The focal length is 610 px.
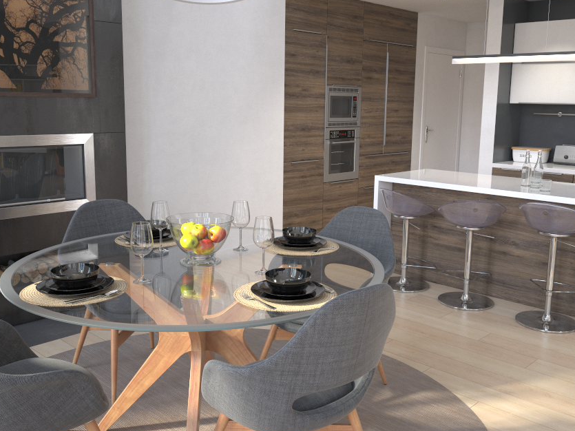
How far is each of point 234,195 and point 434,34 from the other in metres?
3.68

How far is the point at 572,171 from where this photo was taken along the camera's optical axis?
561 centimetres

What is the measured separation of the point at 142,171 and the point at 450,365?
2747 millimetres

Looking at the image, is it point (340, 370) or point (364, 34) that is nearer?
point (340, 370)

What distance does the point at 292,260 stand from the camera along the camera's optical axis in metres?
2.58

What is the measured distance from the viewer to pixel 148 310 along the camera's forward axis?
195cm

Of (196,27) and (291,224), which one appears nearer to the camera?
(196,27)

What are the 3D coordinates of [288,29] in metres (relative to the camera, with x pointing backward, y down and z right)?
(-5.72, -1.75, 0.01)

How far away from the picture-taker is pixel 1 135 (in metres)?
3.69

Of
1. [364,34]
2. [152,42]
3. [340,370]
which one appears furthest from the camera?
[364,34]

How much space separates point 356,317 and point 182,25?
3.72m

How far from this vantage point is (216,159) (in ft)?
17.4

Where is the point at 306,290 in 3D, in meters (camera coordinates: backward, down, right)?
(-2.12, 0.26, 0.07)

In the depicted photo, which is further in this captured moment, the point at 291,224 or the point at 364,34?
the point at 364,34

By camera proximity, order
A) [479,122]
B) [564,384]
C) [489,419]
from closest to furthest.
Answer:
1. [489,419]
2. [564,384]
3. [479,122]

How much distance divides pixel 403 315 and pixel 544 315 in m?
0.93

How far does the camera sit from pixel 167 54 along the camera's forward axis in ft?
15.8

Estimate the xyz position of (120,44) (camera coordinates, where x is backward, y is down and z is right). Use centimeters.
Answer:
(-417, -117, -114)

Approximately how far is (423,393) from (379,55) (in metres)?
4.58

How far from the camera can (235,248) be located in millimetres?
2767

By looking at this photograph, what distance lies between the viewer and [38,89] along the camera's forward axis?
150 inches

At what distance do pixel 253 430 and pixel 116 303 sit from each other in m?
0.67

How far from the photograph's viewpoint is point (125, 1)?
449 cm
